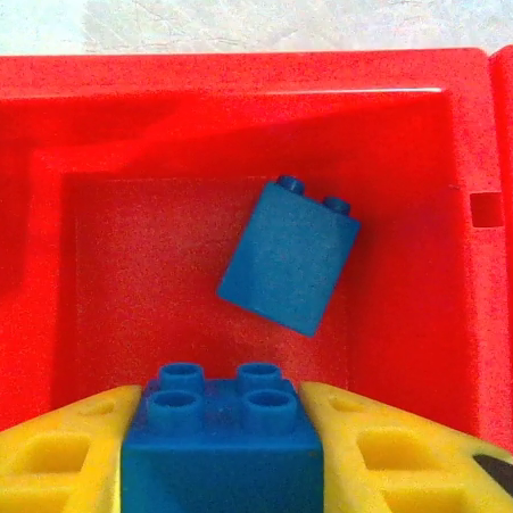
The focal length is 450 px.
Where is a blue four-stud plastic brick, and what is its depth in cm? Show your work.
Position in the image: (223, 462)
Endpoints: (125, 437), (319, 437)
Size in the image = 319 - 125 = 194 px
Physical size ~ 3.0 cm
Distance = focal length * physical size / size in the image = 450 * 3.0 / 194 = 7.0 cm
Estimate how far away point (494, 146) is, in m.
0.092
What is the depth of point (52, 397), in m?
0.138
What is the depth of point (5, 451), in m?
0.064
